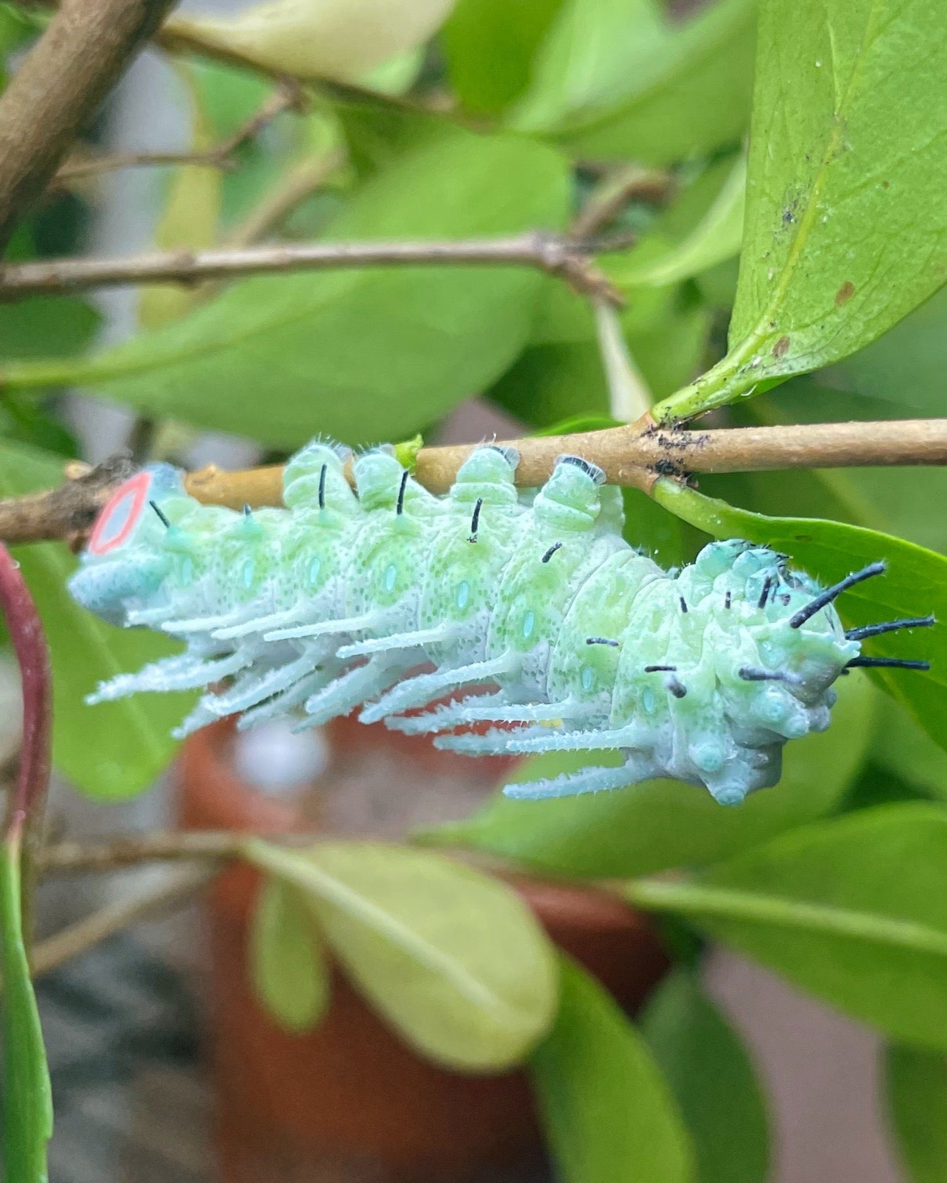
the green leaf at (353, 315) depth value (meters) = 0.18
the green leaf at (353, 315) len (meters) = 0.07
